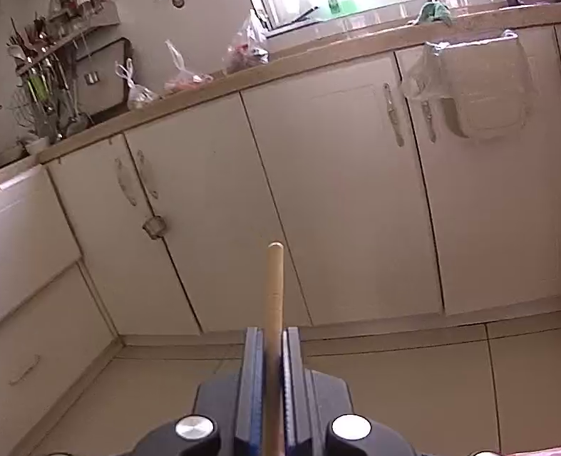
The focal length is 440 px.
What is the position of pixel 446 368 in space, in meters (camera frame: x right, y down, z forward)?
(0.409, 0.344, 0.984)

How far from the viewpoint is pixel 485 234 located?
0.948 m

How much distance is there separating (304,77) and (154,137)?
0.426 metres

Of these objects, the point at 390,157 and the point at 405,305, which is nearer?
the point at 390,157

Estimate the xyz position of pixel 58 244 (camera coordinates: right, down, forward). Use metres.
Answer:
(-0.697, 0.051, 1.251)

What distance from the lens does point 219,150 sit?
1.062 m

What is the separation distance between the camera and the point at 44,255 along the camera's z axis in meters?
1.193

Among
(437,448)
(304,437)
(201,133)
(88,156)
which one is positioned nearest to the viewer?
(304,437)

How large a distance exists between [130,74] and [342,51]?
0.715 m

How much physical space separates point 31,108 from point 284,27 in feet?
3.633

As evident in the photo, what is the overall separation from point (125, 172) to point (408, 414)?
37.66 inches

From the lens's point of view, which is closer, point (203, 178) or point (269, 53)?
point (203, 178)

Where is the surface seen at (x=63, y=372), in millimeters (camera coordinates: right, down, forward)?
(-687, 455, 1212)

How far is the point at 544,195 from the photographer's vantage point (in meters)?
0.865

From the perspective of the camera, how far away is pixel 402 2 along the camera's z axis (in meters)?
1.284

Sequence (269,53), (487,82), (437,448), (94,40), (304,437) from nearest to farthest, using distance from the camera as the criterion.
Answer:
(304,437) < (487,82) < (437,448) < (269,53) < (94,40)

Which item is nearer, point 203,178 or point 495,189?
point 495,189

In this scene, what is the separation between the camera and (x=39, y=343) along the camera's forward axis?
1143 mm

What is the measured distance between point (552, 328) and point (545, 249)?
0.227 metres

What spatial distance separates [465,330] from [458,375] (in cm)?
17.1

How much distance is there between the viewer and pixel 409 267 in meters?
1.045

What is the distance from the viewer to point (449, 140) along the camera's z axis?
0.886m

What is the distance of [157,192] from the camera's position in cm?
116.1
